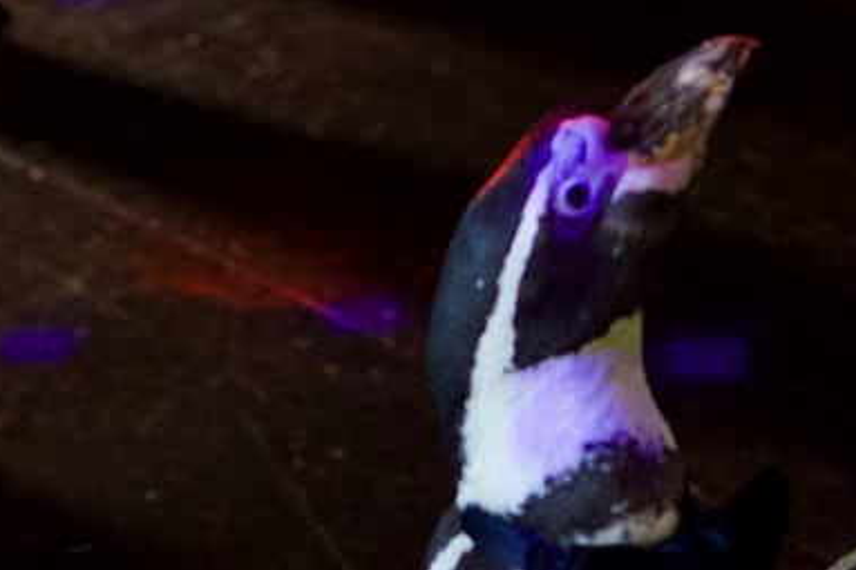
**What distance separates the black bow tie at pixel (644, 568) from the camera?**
157 cm

